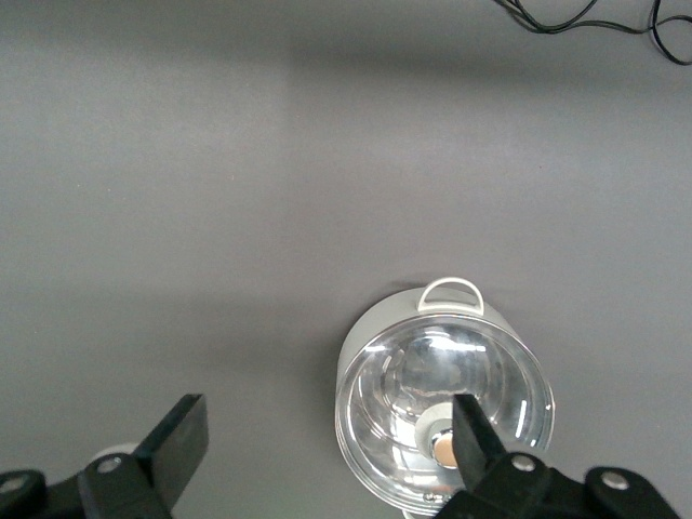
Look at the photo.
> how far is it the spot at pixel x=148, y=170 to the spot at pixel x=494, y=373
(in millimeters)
532 millimeters
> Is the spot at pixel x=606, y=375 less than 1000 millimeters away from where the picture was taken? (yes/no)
yes
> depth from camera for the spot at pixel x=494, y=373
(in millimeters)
540 millimeters
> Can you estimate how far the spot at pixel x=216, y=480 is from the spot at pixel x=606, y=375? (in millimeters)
592 millimeters
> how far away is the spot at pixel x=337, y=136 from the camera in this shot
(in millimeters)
545 millimeters
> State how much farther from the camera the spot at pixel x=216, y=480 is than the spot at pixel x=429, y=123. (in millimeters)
94 millimeters
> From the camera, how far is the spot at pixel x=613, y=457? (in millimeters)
604 millimeters
